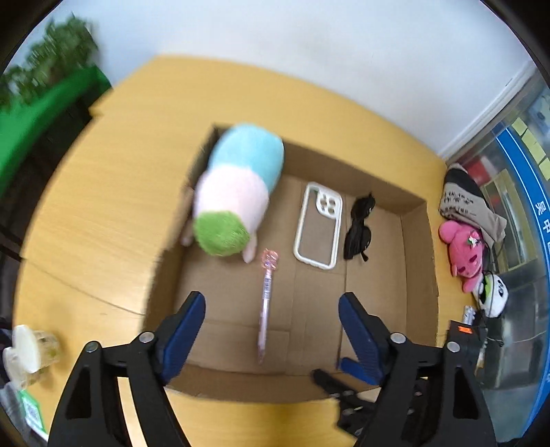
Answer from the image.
Between the plush toy at pixel (239, 179) and the pink pen at pixel (270, 257), the distance is 13.0 cm.
The breadth of the plush toy at pixel (239, 179) is about 8.9 cm.
The range from the camera to the plush toy at pixel (239, 179) is 23.1 cm.
The range from the camera to the pink pen at pixel (270, 257) is 31.3 cm.
